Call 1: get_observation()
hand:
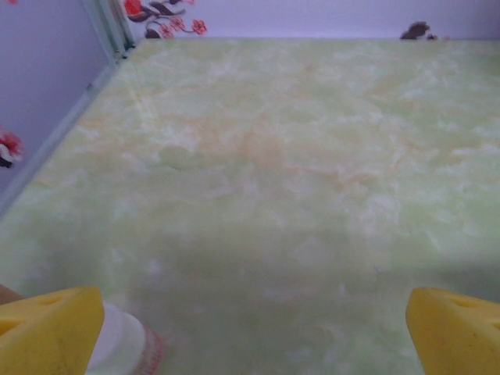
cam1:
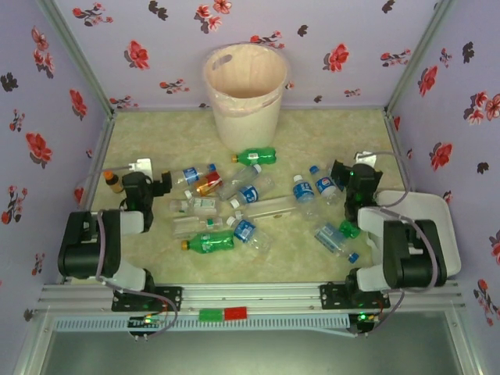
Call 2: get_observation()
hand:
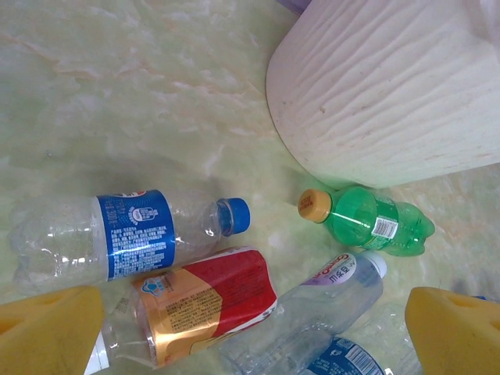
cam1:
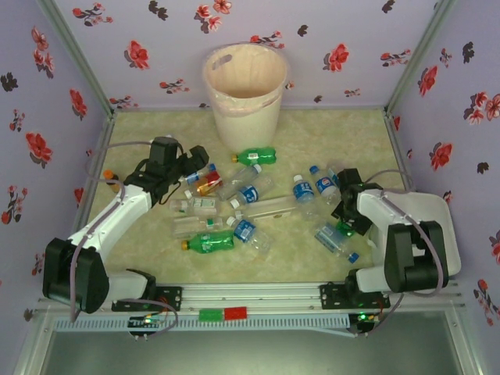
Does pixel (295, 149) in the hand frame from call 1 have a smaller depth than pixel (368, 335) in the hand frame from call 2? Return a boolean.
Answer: True
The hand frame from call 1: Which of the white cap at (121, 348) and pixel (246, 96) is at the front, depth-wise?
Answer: white cap at (121, 348)
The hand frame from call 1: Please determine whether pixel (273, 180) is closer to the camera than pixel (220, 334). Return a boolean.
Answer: False
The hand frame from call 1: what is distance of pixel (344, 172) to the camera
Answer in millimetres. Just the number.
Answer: 233
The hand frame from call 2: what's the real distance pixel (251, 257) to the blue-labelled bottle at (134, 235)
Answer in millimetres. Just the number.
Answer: 84
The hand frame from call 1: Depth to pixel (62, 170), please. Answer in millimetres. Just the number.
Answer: 255
